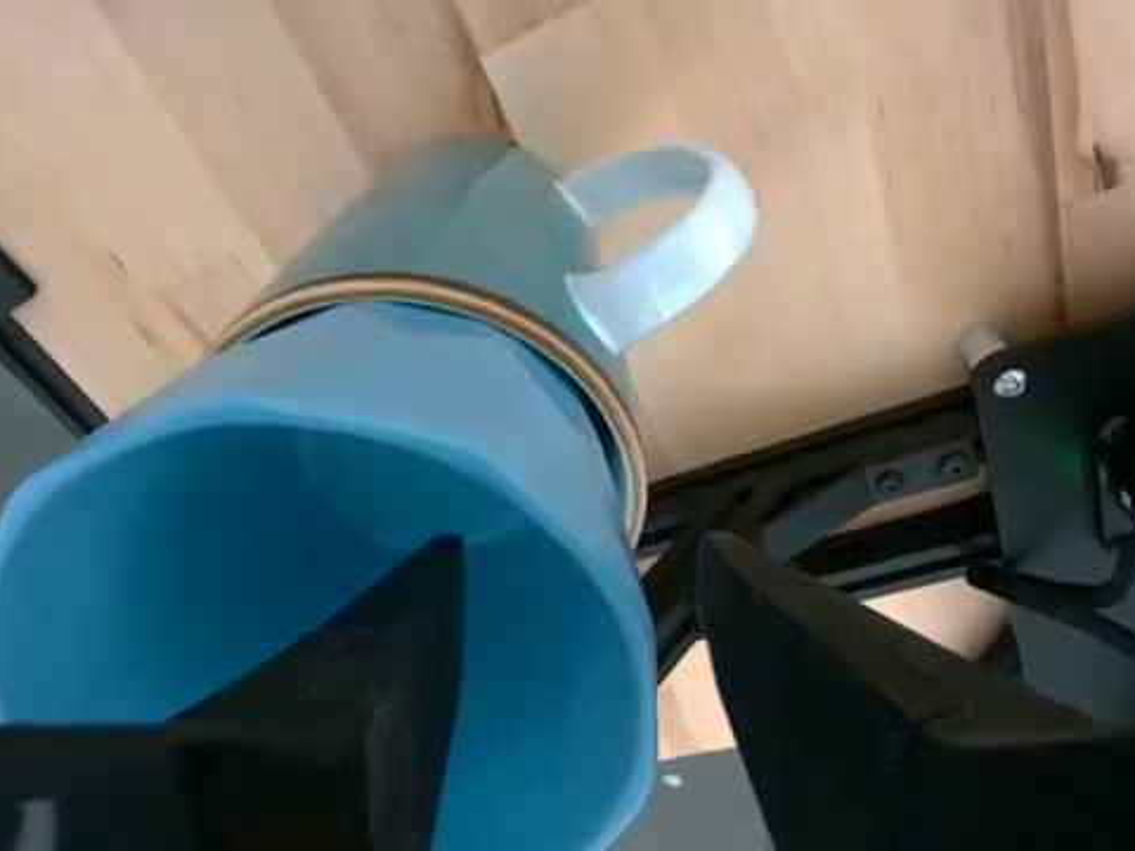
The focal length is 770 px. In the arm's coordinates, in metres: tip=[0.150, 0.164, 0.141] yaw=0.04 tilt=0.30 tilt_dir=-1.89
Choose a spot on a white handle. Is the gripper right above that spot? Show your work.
White handle: at (649, 287)
Where the gripper would land: (599, 430)
Offset right in the picture ≈ 0.007 m
Offset up in the picture ≈ 0.018 m
Picture right, in the arm's axes = (cos(yaw), sin(yaw)) = (cos(0.04), sin(0.04)) = (0.999, 0.040)
Picture up, in the arm's axes = (-sin(yaw), cos(yaw)) = (-0.040, 0.999)
Move = offset right × picture right + offset up × picture up = 0.007 × (0.999, 0.040) + 0.018 × (-0.040, 0.999) = (0.006, 0.018) m
Goal = tip + move = (0.150, 0.164) + (0.006, 0.018) = (0.156, 0.182) m
Length of the move = √(0.006² + 0.018²) = 0.019 m
Lined up (within 0.02 m)? 0.019 < 0.02, so yes
